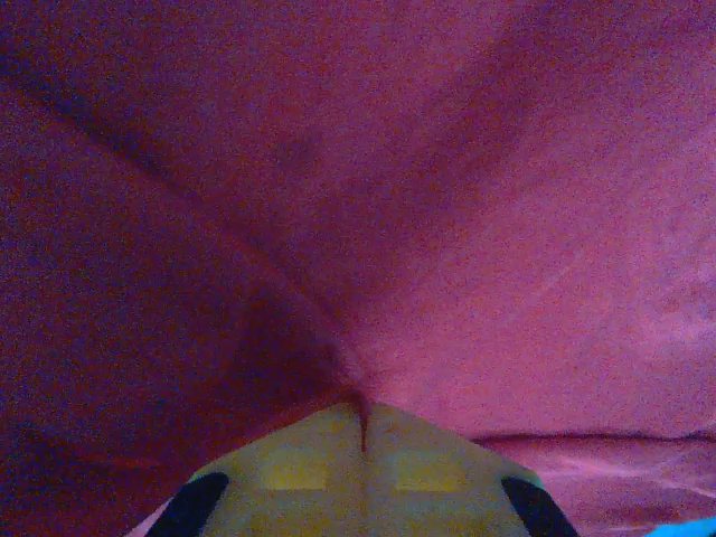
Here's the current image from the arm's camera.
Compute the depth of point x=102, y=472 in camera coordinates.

0.113 m

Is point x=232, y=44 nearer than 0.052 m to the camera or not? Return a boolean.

false

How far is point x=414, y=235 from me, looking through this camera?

0.103 m

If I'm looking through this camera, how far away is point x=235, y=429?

0.119 m

